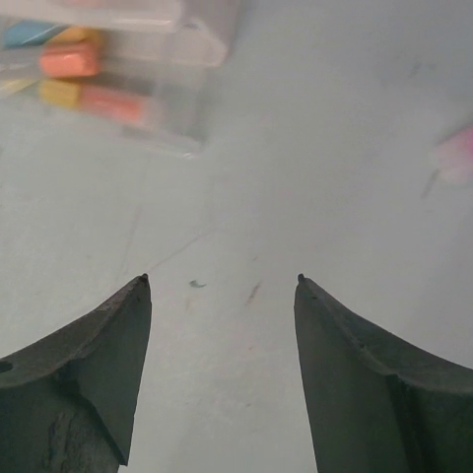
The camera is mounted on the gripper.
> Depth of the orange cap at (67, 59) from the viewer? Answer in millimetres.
The camera is 321 mm from the orange cap at (67, 59).
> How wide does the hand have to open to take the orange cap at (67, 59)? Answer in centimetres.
2.3 cm, roughly.
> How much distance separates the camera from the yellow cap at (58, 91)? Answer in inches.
Its depth is about 13.4 in.
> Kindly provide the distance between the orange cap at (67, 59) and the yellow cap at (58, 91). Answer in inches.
Around 1.2 in.
